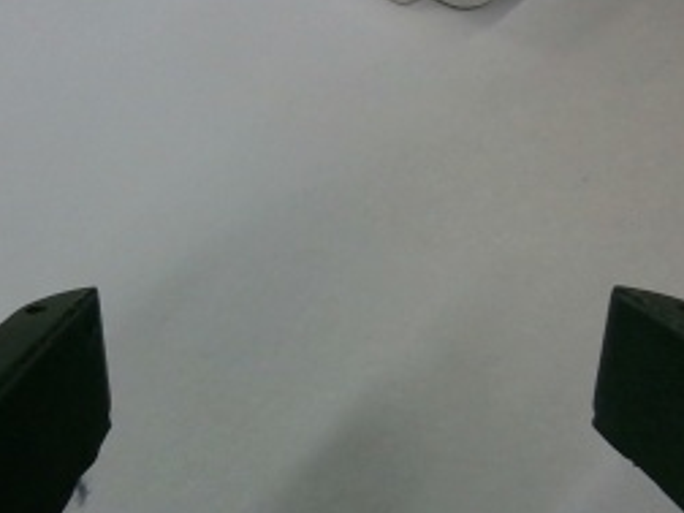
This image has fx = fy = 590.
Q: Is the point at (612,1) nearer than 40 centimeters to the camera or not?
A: yep
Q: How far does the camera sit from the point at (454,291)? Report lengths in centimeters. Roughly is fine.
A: about 17 centimeters
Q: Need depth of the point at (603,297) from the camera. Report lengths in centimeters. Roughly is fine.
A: about 17 centimeters
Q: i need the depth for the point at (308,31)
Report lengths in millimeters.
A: about 233 millimeters
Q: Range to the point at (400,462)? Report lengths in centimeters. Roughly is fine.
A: about 15 centimeters
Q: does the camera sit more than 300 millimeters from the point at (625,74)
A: nope
